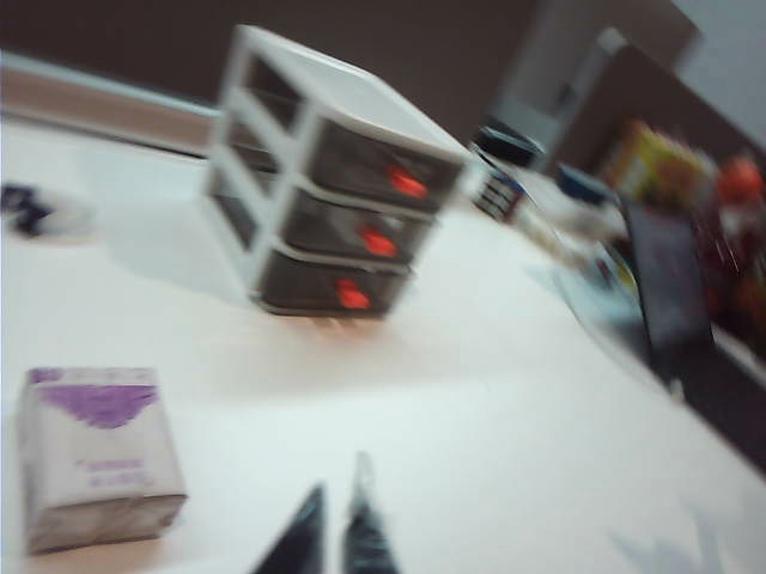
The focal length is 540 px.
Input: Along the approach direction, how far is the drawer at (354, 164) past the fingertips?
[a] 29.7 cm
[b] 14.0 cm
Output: [a]
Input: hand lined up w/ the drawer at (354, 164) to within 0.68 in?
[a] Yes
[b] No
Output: [b]
